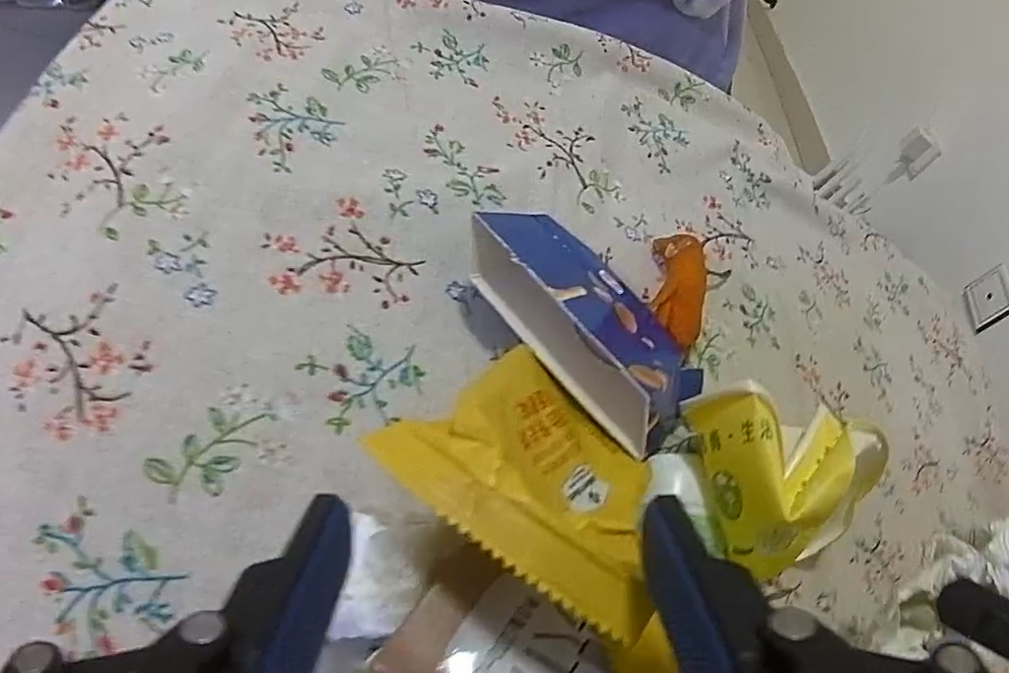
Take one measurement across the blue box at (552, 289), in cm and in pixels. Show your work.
Real size ≈ 9.8 cm
Edges: (482, 213), (670, 416)
Apparent size = √((670 - 482)² + (416 - 213)²) = 277 px
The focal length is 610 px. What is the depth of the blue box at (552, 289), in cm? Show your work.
Distance = focal length · real size / apparent size = 610 · 9.8 / 277 = 21.6 cm
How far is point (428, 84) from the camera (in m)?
0.288
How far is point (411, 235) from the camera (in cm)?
23.9
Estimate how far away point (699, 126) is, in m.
0.359
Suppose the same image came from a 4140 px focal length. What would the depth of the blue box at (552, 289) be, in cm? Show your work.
Distance = focal length · real size / apparent size = 4140 · 9.8 / 277 = 146.5 cm
